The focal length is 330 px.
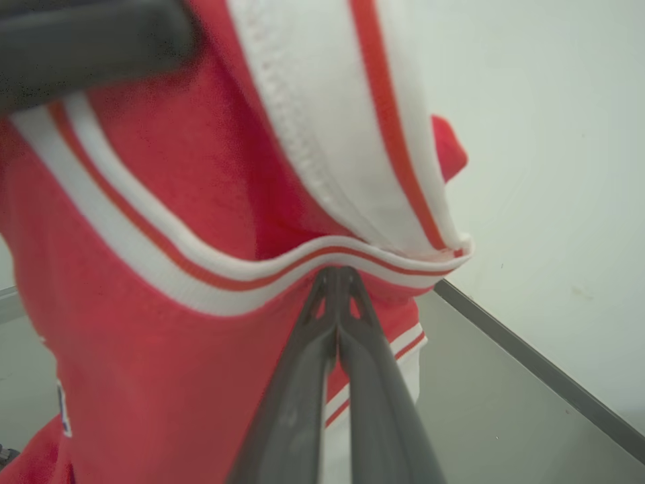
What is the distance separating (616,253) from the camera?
0.415 m

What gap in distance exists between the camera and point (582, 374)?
0.499m

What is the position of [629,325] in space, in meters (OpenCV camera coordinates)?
(0.447, 0.120, 0.419)

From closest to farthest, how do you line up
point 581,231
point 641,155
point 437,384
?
point 641,155, point 581,231, point 437,384

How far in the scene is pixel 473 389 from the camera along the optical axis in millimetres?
579

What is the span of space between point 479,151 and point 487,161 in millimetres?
23

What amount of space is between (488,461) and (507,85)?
602mm

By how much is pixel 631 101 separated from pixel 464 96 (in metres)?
0.251

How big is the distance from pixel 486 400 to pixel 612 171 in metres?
0.430

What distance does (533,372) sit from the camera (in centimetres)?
58.1

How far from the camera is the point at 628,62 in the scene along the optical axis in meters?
0.356

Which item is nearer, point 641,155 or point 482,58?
point 641,155

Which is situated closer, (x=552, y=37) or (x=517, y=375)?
(x=552, y=37)

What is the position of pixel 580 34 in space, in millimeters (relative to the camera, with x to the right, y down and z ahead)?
(326, -265, 391)

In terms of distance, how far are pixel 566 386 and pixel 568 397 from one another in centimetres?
2.4

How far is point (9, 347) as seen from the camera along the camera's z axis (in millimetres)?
538

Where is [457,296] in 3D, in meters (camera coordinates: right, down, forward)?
(0.306, 0.122, 0.709)

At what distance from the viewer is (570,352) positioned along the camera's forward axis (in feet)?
1.675

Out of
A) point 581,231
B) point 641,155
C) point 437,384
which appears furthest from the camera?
point 437,384

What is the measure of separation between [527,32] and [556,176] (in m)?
0.207

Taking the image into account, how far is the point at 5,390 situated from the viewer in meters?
0.472

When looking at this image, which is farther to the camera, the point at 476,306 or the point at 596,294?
the point at 476,306

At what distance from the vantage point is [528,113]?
47.6 cm
